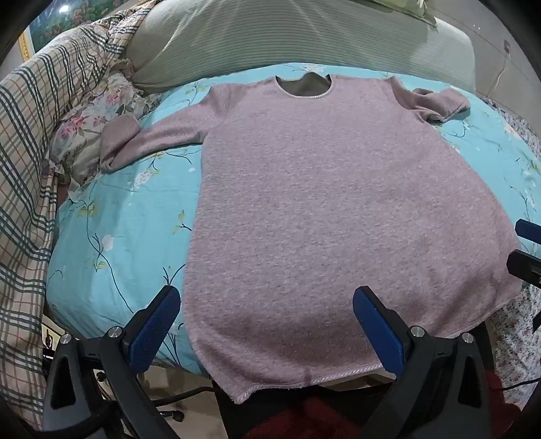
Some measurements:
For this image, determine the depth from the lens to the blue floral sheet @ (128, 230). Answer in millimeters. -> 267 millimeters.
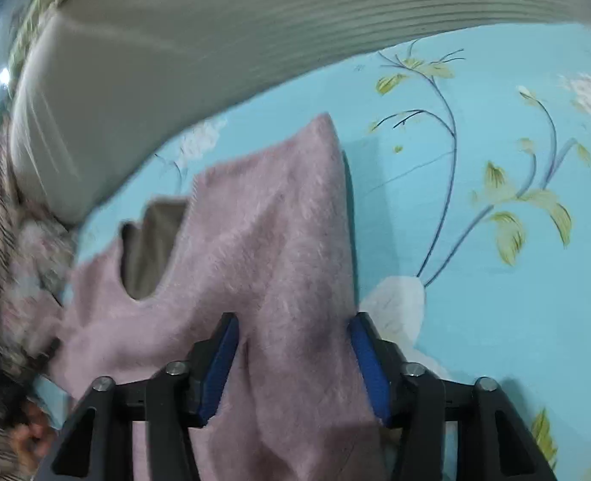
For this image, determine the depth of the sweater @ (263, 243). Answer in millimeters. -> 132 millimeters.
